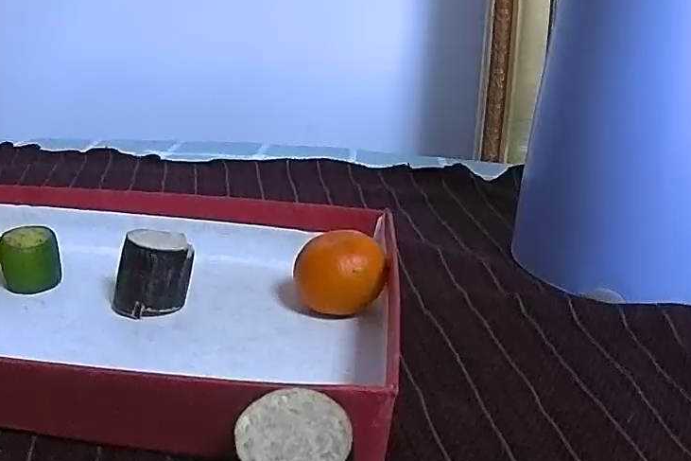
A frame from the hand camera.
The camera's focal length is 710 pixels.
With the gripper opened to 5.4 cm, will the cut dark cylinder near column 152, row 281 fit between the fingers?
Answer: yes
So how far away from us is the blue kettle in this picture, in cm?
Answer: 34.0 cm from the camera.
